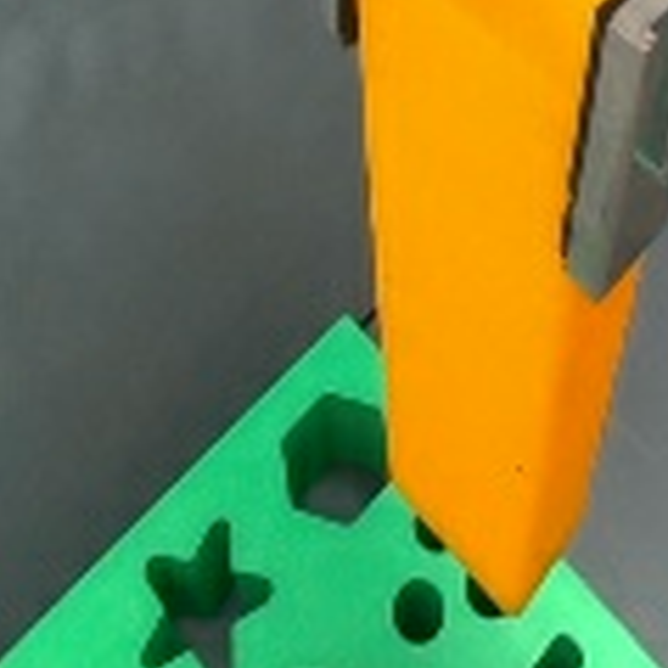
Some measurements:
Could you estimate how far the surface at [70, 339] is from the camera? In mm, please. roughly 422 millimeters
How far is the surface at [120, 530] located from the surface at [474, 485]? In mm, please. roughly 270 millimeters
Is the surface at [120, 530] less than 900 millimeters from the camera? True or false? true
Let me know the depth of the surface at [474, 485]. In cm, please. roughly 21.3 centimeters
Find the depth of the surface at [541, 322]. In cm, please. roughly 15.4 centimeters
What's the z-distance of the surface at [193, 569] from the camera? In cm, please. roughly 39.6 centimeters
